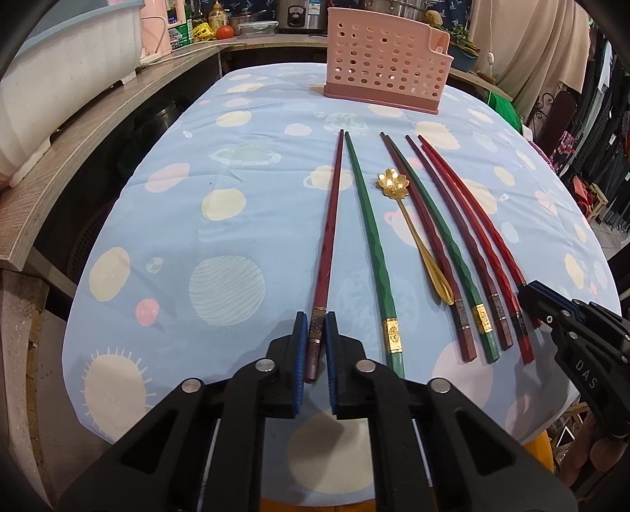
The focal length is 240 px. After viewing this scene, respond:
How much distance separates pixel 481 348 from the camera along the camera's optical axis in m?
0.120

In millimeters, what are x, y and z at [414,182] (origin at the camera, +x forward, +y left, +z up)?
(198, -88, 65)

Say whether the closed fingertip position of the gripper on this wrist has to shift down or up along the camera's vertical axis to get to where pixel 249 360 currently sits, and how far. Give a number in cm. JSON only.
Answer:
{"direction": "down", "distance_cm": 2.1}

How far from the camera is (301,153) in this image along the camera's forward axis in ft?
0.702

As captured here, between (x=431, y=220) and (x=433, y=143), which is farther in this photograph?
(x=433, y=143)

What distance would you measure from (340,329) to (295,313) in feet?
0.087

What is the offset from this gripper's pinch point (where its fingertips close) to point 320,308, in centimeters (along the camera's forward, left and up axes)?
(0.3, -0.3, 0.5)

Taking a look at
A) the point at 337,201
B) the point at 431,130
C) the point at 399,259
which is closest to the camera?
the point at 399,259

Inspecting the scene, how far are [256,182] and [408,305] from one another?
14.8cm

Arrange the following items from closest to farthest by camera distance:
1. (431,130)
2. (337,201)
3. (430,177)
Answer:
1. (337,201)
2. (430,177)
3. (431,130)

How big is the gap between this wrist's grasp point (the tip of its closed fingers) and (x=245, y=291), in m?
0.044

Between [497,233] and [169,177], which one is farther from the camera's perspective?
[169,177]

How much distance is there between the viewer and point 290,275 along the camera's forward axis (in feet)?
0.476

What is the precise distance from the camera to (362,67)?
0.259m

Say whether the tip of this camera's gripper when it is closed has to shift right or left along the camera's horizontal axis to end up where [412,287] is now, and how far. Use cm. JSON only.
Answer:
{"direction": "right", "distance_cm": 6.1}

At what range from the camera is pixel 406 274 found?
14.9 centimetres

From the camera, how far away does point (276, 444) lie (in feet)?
0.304

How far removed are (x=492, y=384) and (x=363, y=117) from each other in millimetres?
303

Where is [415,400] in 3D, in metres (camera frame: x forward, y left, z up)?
(0.066, -0.034, -0.049)

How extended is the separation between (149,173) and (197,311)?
6.73 inches

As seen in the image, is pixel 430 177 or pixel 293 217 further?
pixel 430 177

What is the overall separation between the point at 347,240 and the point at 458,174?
0.523 feet

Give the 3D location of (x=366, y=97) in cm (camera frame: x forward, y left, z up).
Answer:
(29.9, -7.6, 23.5)

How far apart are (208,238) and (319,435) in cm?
14.0

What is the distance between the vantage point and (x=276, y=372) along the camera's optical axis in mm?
77

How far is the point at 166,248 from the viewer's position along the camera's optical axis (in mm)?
151

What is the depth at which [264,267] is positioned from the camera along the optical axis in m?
0.147
